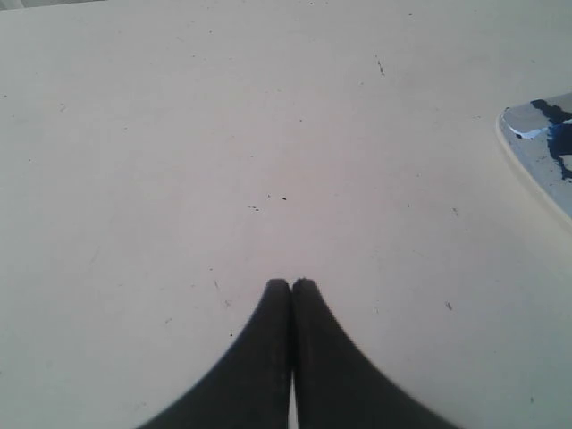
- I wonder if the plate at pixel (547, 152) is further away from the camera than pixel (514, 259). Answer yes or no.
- yes
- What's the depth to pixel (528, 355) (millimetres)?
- 227 millimetres
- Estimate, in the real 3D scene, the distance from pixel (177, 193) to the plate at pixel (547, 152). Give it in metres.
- 0.275 metres
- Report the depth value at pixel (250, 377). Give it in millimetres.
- 72 millimetres
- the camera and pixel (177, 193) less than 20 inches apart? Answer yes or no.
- yes
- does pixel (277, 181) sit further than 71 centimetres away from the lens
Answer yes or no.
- no
